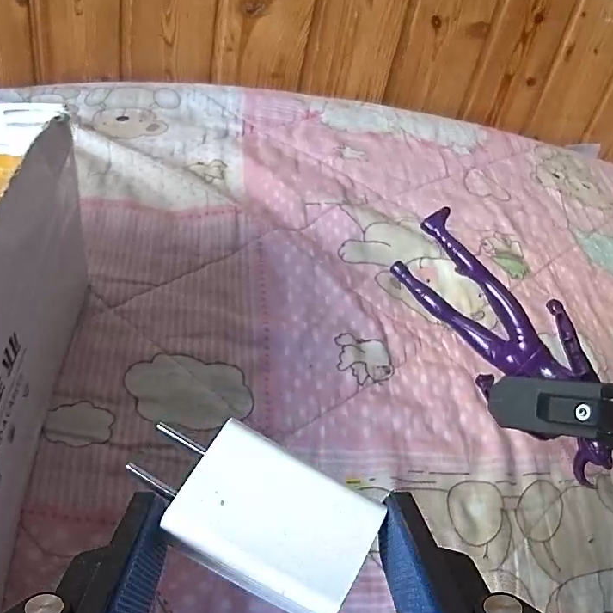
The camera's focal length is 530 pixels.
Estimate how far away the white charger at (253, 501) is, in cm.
11.4
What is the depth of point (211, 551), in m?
0.104
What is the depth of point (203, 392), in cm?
27.2
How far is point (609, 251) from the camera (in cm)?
41.9
